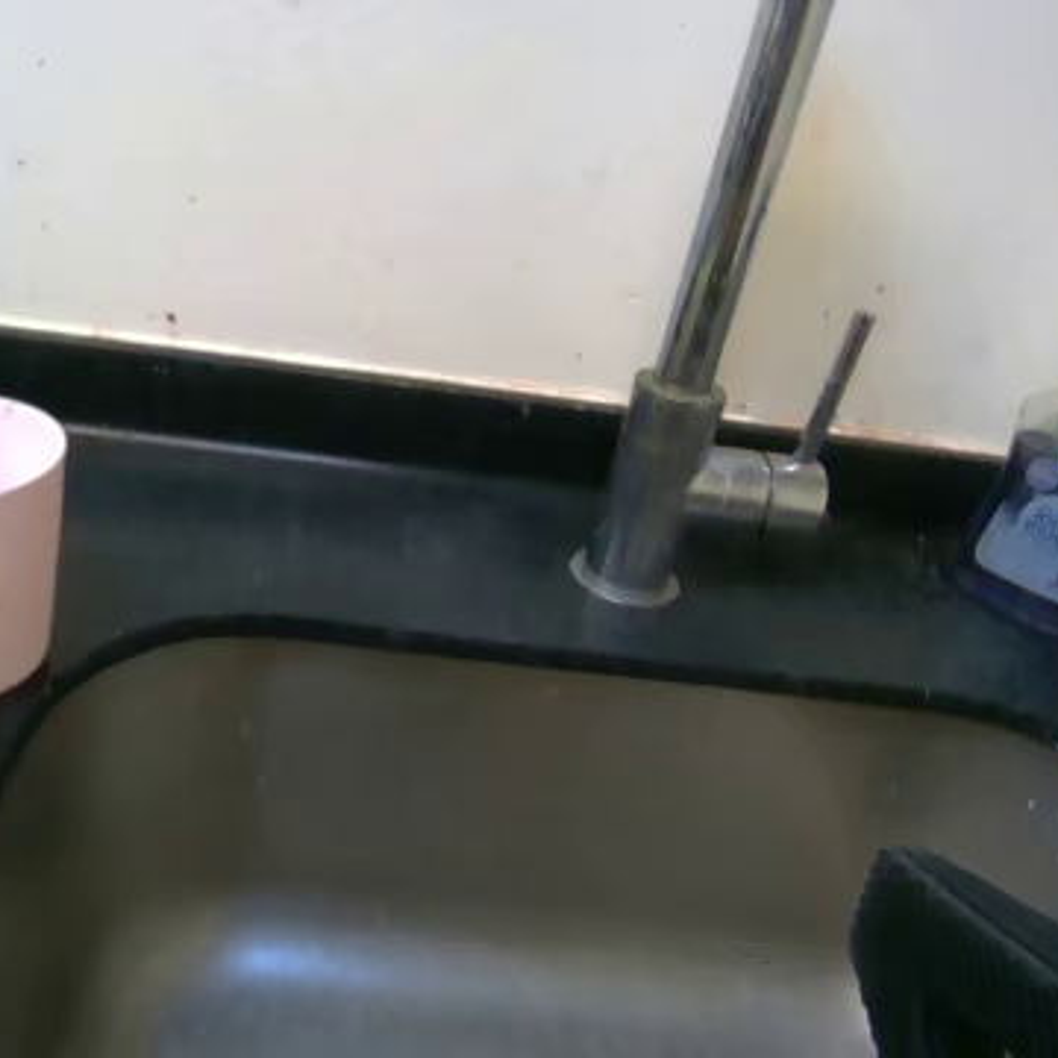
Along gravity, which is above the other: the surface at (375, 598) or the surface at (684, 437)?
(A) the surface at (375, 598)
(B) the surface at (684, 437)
B
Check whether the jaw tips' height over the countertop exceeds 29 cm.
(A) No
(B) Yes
A
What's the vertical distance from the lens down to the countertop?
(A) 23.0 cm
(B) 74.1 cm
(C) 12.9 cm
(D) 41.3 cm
A
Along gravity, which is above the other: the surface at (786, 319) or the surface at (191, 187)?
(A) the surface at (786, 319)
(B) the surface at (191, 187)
B
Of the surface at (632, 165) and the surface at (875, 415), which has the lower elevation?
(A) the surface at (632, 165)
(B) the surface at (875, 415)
B
